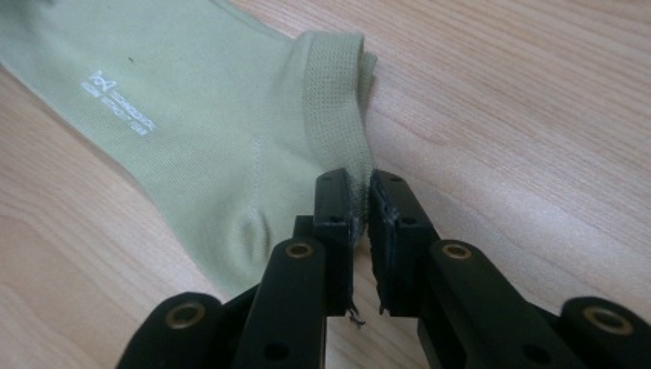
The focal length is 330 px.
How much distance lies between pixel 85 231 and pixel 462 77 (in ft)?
0.547

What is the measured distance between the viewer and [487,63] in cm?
13.5

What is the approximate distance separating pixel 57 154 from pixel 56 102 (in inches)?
0.88

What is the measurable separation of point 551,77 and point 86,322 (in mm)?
205

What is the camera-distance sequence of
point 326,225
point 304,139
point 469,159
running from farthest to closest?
1. point 469,159
2. point 304,139
3. point 326,225

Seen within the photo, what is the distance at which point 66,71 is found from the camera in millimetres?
145

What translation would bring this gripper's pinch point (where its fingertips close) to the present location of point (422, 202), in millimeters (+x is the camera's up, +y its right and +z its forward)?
(0, 28, 13)

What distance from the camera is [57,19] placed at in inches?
5.62

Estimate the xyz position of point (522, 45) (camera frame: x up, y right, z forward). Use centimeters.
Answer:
(5.7, 8.1, 13.5)

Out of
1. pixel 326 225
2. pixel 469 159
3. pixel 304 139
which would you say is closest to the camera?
pixel 326 225

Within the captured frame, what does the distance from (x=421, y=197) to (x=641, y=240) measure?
7.6cm

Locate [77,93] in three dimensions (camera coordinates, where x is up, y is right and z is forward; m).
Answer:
(0.039, -0.105, 0.141)

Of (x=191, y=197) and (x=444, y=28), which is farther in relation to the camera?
(x=444, y=28)

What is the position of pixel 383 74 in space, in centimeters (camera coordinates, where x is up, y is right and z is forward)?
(4.5, 2.4, 13.8)

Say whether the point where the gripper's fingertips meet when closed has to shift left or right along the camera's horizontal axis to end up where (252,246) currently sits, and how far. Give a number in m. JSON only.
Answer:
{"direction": "left", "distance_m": 0.032}

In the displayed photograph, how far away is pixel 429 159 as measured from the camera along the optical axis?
129 millimetres

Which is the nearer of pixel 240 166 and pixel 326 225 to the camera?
pixel 326 225

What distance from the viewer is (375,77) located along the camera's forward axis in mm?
138

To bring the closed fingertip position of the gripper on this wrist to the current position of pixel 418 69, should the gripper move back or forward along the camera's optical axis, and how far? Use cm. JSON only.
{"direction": "forward", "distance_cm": 2.5}

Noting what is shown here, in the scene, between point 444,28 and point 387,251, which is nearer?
point 387,251

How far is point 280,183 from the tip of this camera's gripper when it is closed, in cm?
2.5

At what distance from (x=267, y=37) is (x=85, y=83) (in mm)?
82

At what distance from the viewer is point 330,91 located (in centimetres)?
10.3

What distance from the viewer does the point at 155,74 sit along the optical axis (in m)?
0.133

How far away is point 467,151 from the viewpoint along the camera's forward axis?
0.420 ft

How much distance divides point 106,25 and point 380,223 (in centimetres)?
14.5

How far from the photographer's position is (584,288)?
0.374ft
